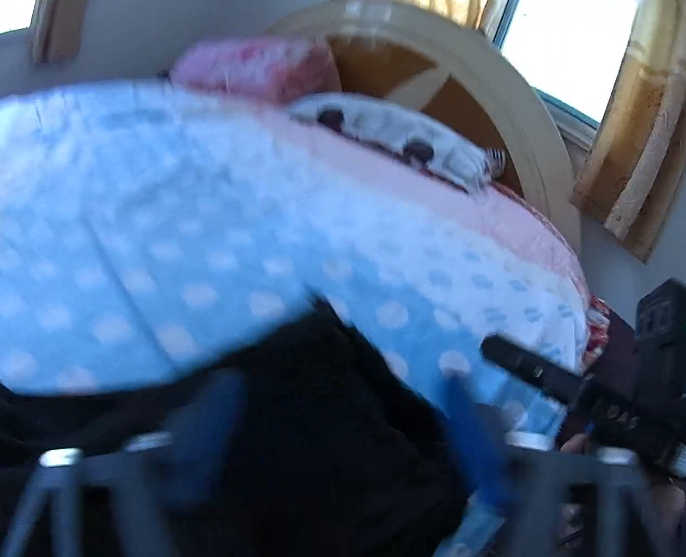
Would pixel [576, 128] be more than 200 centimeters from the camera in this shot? No.
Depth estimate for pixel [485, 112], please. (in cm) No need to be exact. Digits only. 96
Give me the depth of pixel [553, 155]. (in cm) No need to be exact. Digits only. 87
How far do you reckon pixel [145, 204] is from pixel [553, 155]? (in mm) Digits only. 1103
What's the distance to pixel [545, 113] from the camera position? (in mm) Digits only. 834
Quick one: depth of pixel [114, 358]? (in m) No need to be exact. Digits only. 0.20
